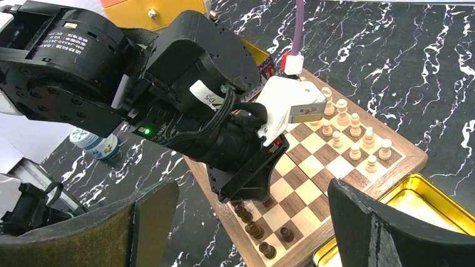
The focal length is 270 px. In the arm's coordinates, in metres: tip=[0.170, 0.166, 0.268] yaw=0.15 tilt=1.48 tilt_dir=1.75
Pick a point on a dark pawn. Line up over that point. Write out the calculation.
Dark pawn: at (267, 249)
Going straight down, the gripper lands at: (315, 265)
Offset right in the image ≈ -0.056 m
Offset up in the image ≈ 0.021 m
Image right, in the arm's axes = (cos(yaw), sin(yaw)) = (cos(0.15), sin(0.15)) = (0.989, 0.149)
Image up, in the arm's axes = (-sin(yaw), cos(yaw)) = (-0.149, 0.989)
Move = offset right * image right + offset up * image up = -0.056 * (0.989, 0.149) + 0.021 * (-0.149, 0.989) = (-0.059, 0.012) m
Target = tip + move = (0.170, 0.166) + (-0.059, 0.012) = (0.111, 0.178) m
Distance to move = sqrt((-0.059)^2 + 0.012^2) = 0.060 m
Lined up before the move (within 0.02 m)? 0.060 >= 0.02, so no
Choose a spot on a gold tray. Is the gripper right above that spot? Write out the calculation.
Gold tray: at (414, 196)
Going straight down, the gripper lands at: (315, 265)
Offset right in the image ≈ 0.136 m
Offset up in the image ≈ 0.083 m
Image right, in the arm's axes = (cos(yaw), sin(yaw)) = (cos(0.15), sin(0.15)) = (0.989, 0.149)
Image up, in the arm's axes = (-sin(yaw), cos(yaw)) = (-0.149, 0.989)
Move = offset right * image right + offset up * image up = 0.136 * (0.989, 0.149) + 0.083 * (-0.149, 0.989) = (0.122, 0.102) m
Target = tip + move = (0.170, 0.166) + (0.122, 0.102) = (0.292, 0.268) m
Distance to move = sqrt(0.122^2 + 0.102^2) = 0.159 m
Lined up (within 0.02 m)? 0.159 >= 0.02, so no
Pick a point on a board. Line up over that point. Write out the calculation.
Board: at (314, 162)
Going straight down, the gripper lands at: (315, 265)
Offset right in the image ≈ 0.011 m
Offset up in the image ≈ 0.149 m
Image right, in the arm's axes = (cos(yaw), sin(yaw)) = (cos(0.15), sin(0.15)) = (0.989, 0.149)
Image up, in the arm's axes = (-sin(yaw), cos(yaw)) = (-0.149, 0.989)
Move = offset right * image right + offset up * image up = 0.011 * (0.989, 0.149) + 0.149 * (-0.149, 0.989) = (-0.011, 0.149) m
Target = tip + move = (0.170, 0.166) + (-0.011, 0.149) = (0.159, 0.315) m
Distance to move = sqrt((-0.011)^2 + 0.149^2) = 0.149 m
Lined up before the move (within 0.02 m)? 0.149 >= 0.02, so no
